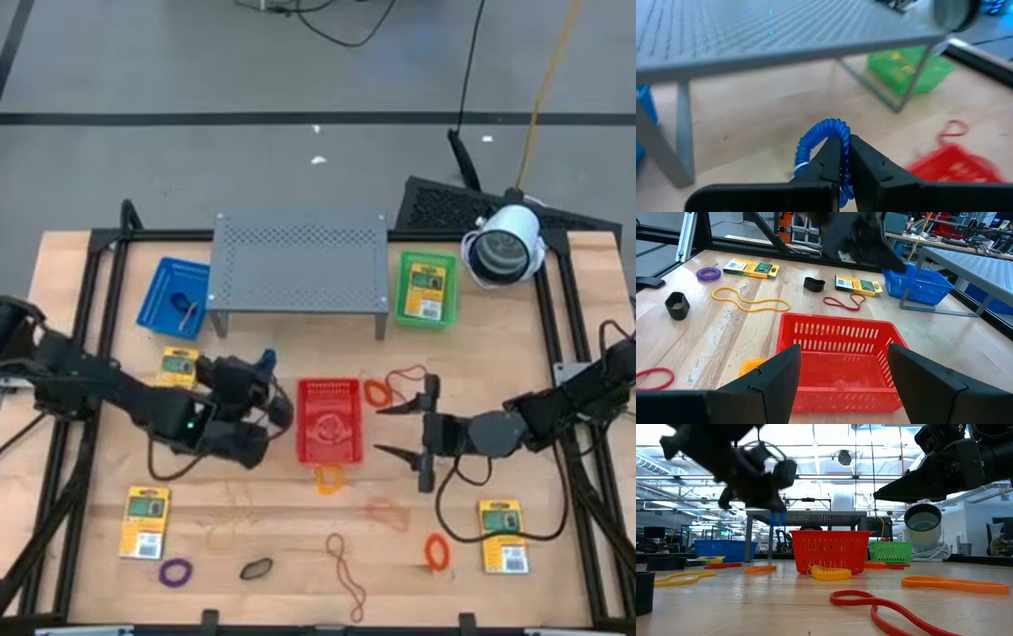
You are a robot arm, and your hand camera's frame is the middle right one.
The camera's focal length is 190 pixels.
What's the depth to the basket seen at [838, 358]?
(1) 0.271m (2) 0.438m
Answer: (1)
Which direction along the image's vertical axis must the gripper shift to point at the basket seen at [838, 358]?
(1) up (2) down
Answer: (2)
